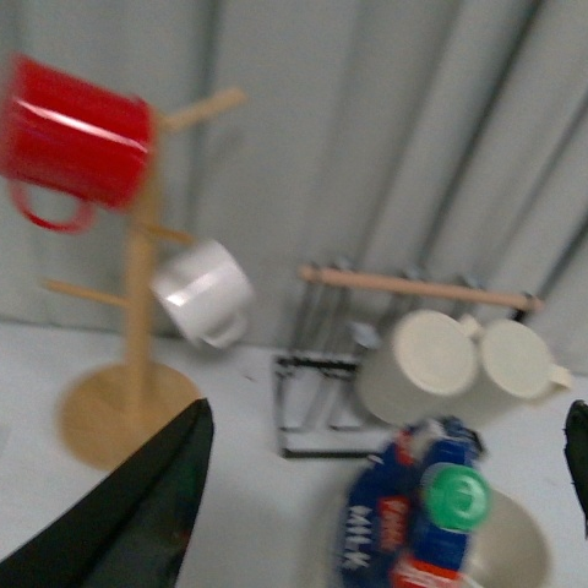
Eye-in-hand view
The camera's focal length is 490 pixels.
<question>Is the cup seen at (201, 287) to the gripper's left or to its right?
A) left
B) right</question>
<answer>A) left</answer>
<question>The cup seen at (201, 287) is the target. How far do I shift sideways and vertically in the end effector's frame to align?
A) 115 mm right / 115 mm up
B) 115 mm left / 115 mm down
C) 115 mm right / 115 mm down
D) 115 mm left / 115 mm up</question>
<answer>B) 115 mm left / 115 mm down</answer>
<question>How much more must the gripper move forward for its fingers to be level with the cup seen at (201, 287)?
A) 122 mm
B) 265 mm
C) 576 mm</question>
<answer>B) 265 mm</answer>
